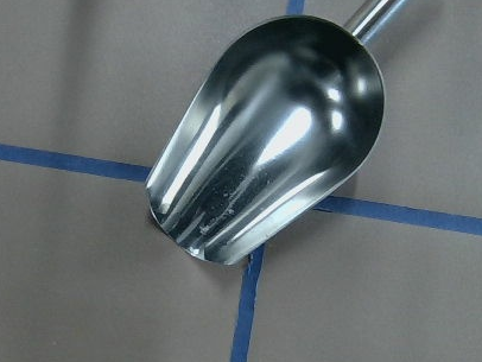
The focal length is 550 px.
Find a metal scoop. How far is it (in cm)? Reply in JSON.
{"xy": [283, 120], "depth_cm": 31.5}
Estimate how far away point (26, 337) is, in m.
0.339
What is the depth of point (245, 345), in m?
0.334
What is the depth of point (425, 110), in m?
0.336
